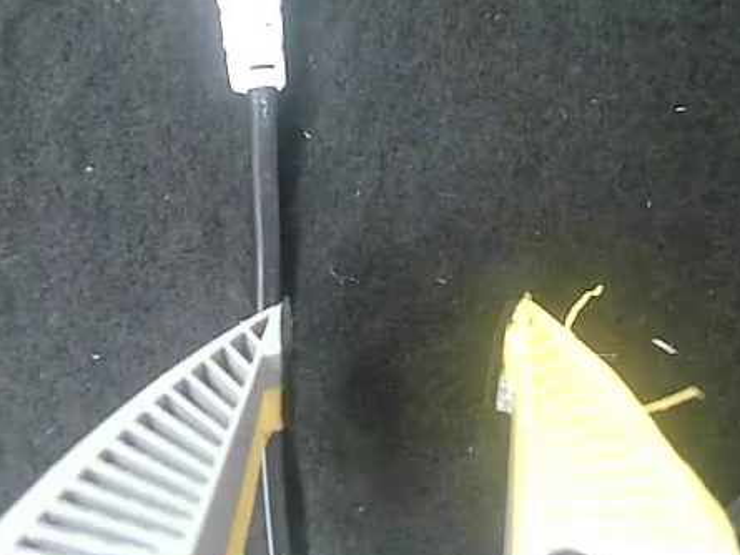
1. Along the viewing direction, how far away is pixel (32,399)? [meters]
Roughly 0.145 m.
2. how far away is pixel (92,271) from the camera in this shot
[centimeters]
14.4 cm from the camera.
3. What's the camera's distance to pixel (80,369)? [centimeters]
The camera is 14.5 cm from pixel (80,369).
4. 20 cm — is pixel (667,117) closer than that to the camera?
Yes.
